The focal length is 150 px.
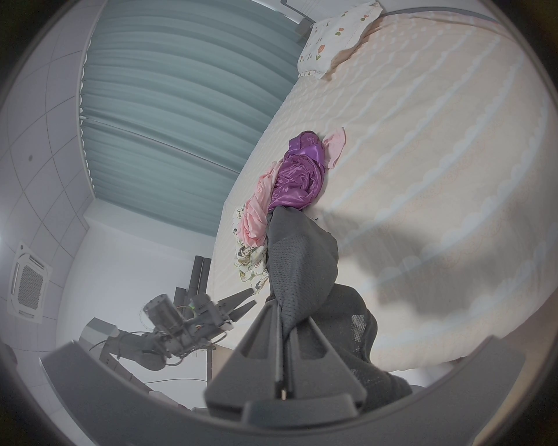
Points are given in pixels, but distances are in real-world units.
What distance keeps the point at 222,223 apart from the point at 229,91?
1.293m

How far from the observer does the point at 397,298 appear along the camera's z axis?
0.134 metres

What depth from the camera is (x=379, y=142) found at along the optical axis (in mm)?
209

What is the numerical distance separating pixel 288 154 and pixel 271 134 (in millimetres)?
640

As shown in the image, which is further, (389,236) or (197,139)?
(197,139)

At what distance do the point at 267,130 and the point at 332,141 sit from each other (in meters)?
0.981

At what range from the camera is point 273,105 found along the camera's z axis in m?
1.254

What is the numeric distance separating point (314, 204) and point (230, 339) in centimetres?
60.2

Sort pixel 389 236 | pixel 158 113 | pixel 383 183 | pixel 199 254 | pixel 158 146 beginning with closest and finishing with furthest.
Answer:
pixel 389 236 → pixel 383 183 → pixel 158 113 → pixel 158 146 → pixel 199 254

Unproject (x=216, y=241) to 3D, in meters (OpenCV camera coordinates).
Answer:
(-0.616, 0.179, 1.427)

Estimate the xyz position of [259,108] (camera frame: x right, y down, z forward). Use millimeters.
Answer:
(-186, -1141, 1272)

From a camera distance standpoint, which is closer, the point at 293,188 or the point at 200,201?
the point at 293,188

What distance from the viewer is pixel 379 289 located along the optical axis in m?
0.158

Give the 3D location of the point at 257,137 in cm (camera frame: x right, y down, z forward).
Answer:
(-23.3, -94.3, 150.5)

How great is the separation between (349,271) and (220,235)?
1.285m

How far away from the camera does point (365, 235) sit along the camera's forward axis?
0.200 m

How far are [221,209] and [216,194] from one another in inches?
12.68

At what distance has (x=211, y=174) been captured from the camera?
184.0 cm

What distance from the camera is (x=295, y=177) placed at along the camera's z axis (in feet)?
1.153

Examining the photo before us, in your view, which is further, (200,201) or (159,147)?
(200,201)

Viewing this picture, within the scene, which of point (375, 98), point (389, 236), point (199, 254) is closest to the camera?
point (389, 236)

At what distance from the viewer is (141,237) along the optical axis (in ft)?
6.757

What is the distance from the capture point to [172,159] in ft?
5.135
